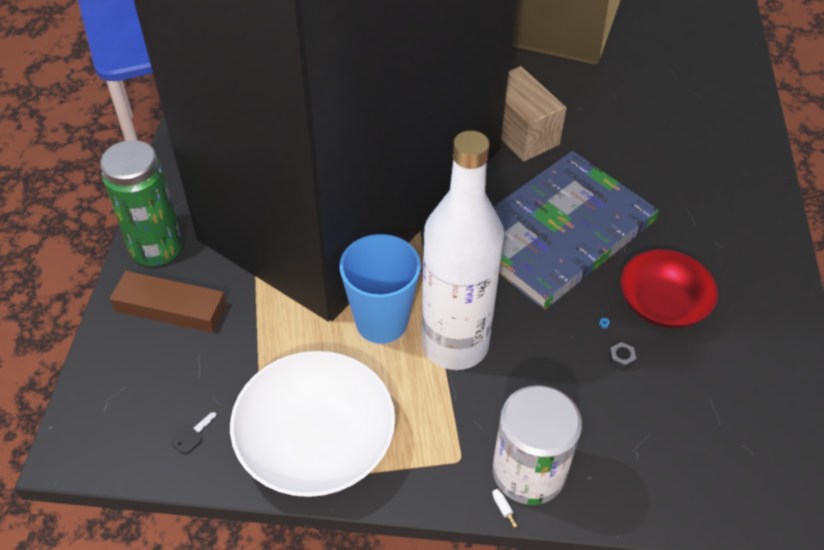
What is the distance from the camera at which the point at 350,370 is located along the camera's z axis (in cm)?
96.8

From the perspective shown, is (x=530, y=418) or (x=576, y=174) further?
(x=576, y=174)

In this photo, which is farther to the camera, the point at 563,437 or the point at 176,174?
the point at 176,174

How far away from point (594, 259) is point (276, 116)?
437 mm

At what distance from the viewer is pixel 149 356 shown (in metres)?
1.012

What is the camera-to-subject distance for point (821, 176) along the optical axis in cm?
247.1

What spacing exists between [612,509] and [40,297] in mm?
1692

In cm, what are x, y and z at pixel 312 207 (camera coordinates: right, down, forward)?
(-9.7, -6.6, 89.6)

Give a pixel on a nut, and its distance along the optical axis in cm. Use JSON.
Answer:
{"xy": [620, 362], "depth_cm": 99.7}

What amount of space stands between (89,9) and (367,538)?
135.9 cm

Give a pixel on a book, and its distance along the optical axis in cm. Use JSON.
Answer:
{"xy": [566, 227], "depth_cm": 111.0}

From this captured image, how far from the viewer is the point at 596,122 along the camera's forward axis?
4.119 ft

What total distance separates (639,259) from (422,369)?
11.31 inches

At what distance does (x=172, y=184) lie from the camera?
3.855 feet

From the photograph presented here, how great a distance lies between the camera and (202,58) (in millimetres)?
842

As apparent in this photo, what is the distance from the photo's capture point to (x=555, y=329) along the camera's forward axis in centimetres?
103.9

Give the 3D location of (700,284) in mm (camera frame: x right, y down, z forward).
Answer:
(333, 10, 1058)

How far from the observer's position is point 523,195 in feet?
3.749
